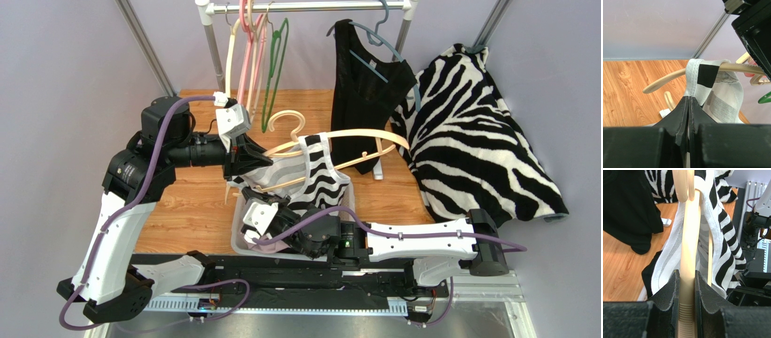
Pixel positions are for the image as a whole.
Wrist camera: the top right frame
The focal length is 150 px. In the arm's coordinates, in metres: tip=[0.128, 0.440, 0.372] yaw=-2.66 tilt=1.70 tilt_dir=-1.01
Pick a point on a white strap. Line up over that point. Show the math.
White strap: pixel (700, 77)
Spot straight below the gripper: (687, 100)
Gap right in the picture ~ -0.002 m
Gap up in the picture ~ 0.005 m
Picture right, in the arm's axes = (cos(yaw), sin(yaw)) = (cos(-2.66), sin(-2.66)) = (-0.886, -0.463)
Picture up, in the arm's axes = (-sin(yaw), cos(yaw)) = (0.463, -0.886)
Move = gap right * picture right + gap up * picture up = -0.002 * (-0.886, -0.463) + 0.005 * (0.463, -0.886) = (0.004, -0.004) m
Target = tip + move = (0.128, 0.440) + (0.004, -0.004) = (0.132, 0.436) m
Length of the move = sqrt(0.004**2 + (-0.004)**2) = 0.006 m
Lined up already (within 0.02 m)? 0.006 < 0.02, so yes
